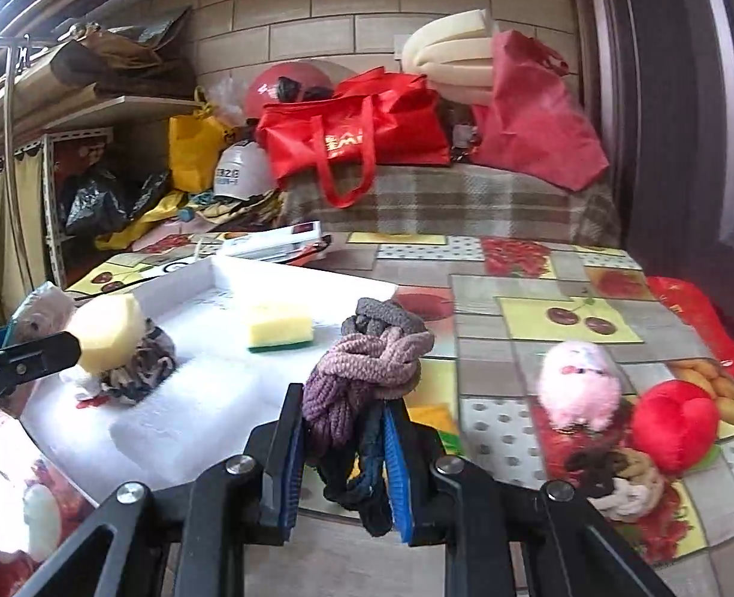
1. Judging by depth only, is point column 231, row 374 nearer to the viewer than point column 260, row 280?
Yes.
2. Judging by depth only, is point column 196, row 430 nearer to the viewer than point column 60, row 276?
Yes.
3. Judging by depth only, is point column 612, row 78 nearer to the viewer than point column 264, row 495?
No.
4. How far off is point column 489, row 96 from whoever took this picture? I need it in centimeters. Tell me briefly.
Along the camera's viewing axis, point column 489, row 96 is 72.4 centimeters out.
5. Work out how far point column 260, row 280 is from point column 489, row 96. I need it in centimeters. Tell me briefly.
Between point column 260, row 280 and point column 489, row 96, the distance is 67.7 centimeters.
